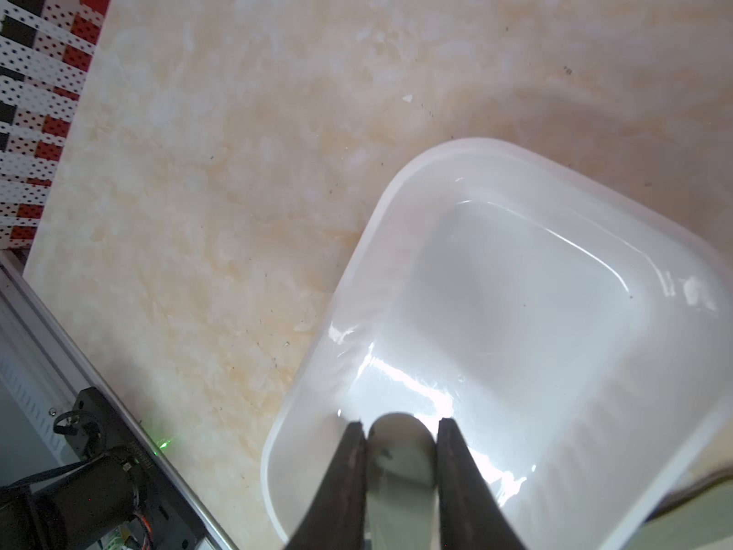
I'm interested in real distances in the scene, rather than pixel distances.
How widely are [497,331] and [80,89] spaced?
0.488 metres

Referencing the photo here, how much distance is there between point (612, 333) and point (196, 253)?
0.331 m

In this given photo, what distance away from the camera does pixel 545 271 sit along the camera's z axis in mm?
179

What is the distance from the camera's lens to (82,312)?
37.8 centimetres

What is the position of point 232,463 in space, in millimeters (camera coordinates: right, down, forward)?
(-120, 160, 296)

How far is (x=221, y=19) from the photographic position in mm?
275

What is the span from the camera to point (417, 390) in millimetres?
218

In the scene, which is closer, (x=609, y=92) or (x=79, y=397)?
(x=609, y=92)

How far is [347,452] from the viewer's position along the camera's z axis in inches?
3.23

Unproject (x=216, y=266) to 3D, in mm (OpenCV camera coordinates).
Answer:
(-133, -7, 292)

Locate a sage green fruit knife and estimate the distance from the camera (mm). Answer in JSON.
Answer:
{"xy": [401, 459], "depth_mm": 83}

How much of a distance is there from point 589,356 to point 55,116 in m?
0.556

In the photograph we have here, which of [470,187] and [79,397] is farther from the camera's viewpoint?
[79,397]

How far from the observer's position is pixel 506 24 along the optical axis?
7.19 inches

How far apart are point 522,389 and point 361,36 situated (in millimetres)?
254

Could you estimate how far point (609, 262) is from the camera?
0.165 m

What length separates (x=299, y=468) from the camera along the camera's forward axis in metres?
0.222
